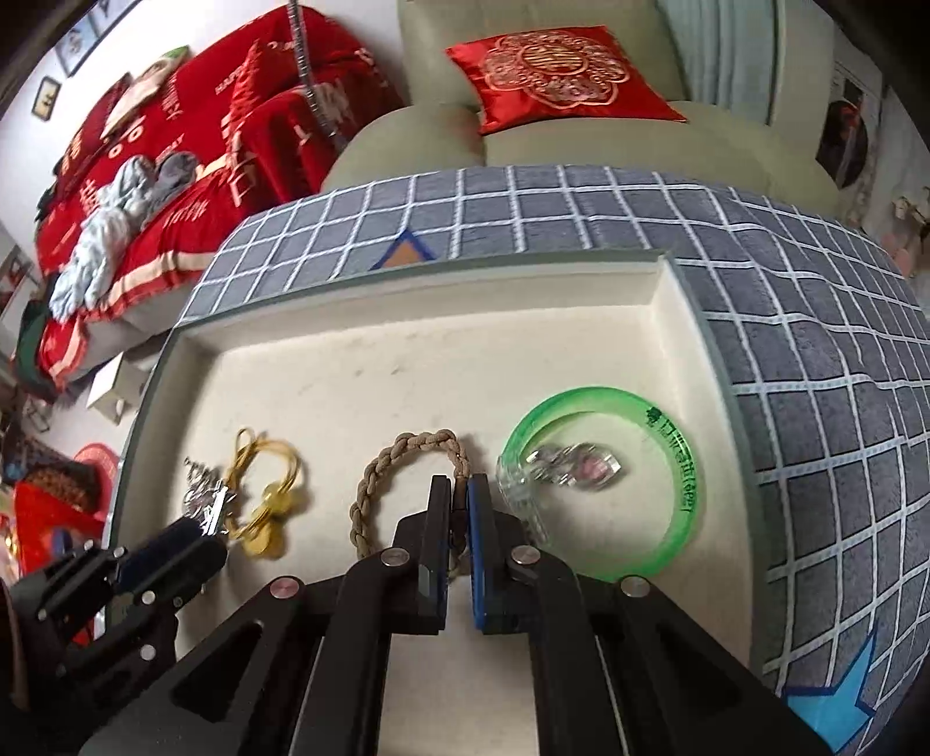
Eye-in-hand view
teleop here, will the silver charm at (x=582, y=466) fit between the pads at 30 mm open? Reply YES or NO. YES
